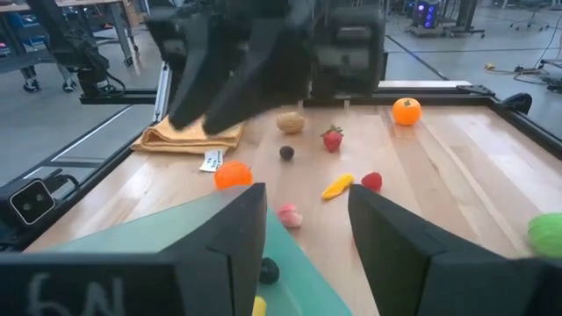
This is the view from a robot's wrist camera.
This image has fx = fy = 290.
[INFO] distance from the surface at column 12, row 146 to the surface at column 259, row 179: 289 centimetres
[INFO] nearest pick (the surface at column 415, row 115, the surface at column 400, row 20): The surface at column 415, row 115
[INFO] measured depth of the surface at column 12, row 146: 232 centimetres
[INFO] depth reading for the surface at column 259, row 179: 43 centimetres
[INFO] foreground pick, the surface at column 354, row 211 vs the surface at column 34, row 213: The surface at column 354, row 211
